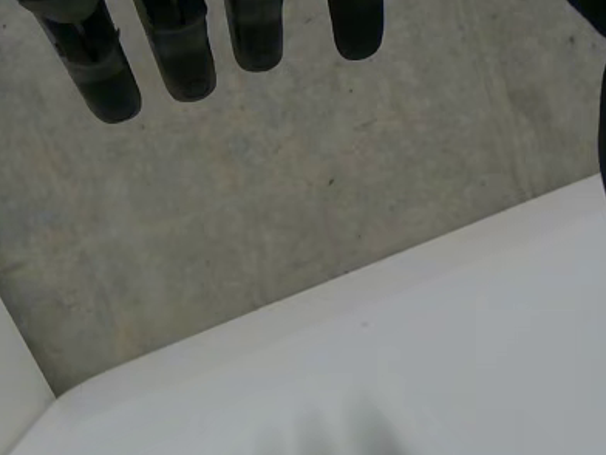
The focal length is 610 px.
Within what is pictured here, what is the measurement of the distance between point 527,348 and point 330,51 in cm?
42.3

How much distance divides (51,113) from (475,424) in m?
0.534

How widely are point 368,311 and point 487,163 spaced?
0.268 m

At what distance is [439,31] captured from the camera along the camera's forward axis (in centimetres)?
65.6

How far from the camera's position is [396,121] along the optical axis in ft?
2.175

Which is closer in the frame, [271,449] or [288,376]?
[271,449]

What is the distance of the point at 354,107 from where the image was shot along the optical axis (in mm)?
659

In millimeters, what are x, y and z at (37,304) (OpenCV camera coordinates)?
(-273, 81, 661)

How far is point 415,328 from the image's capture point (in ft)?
1.392

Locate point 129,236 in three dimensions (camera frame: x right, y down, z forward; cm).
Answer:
(-17.9, 1.0, 65.9)

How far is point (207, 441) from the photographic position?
0.369 m

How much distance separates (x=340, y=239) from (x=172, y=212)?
179 mm

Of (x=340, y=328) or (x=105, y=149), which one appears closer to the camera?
(x=340, y=328)

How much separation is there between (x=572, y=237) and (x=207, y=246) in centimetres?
37.1

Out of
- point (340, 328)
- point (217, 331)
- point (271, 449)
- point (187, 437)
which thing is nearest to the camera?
point (271, 449)

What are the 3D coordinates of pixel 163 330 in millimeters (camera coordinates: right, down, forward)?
(-150, 112, 672)

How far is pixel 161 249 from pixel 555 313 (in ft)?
1.424

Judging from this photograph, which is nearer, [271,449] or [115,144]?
[271,449]

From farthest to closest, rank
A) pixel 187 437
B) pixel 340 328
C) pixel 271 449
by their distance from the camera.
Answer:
pixel 340 328 → pixel 187 437 → pixel 271 449

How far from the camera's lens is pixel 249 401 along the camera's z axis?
41.0 cm

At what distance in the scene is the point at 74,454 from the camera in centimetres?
45.0

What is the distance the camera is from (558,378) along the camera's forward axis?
278 mm

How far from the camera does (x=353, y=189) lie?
26.28 inches
